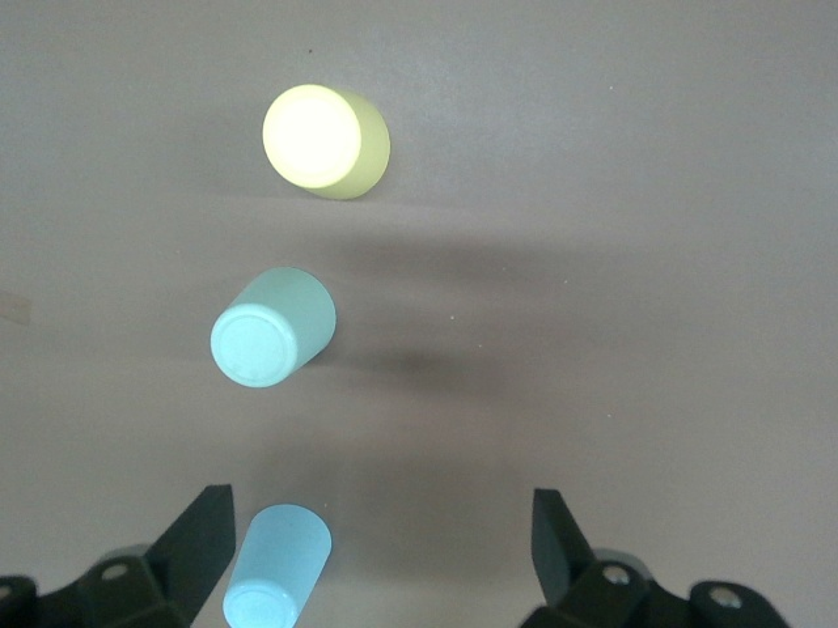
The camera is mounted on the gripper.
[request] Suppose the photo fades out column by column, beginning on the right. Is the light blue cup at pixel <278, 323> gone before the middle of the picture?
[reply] no
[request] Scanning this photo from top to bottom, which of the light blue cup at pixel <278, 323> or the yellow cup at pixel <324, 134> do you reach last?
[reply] the light blue cup
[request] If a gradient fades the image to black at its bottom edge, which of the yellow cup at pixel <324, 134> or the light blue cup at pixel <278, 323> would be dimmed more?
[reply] the light blue cup
